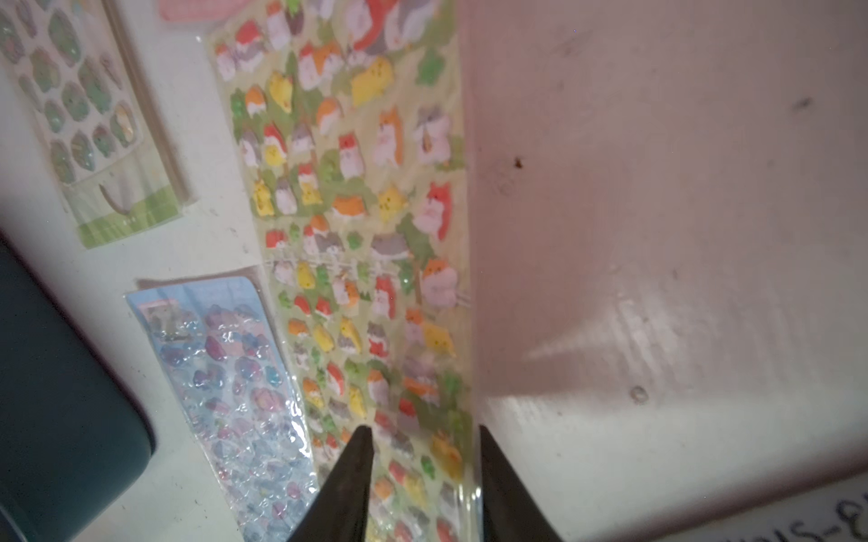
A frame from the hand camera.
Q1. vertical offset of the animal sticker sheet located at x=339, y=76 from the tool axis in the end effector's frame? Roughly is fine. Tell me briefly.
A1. Shift 0.10 m up to line up.

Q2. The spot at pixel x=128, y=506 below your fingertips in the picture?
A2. Yes.

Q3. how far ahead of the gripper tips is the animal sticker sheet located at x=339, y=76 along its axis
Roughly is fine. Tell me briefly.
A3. 0.04 m more.

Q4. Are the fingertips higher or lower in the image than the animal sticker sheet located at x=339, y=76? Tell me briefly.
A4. The fingertips are lower in the image.

